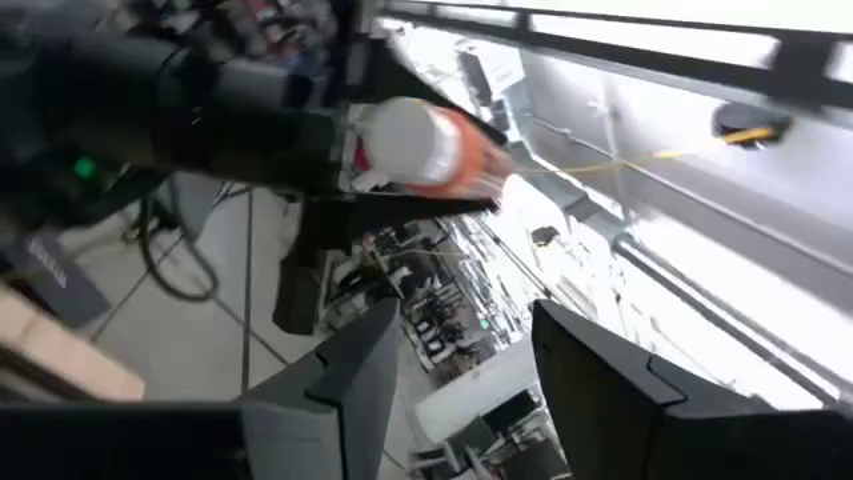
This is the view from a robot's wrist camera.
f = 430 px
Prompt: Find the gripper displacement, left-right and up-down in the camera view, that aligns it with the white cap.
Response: Left: 0.016 m and up: 0.039 m

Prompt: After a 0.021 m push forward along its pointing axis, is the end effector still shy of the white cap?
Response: Yep

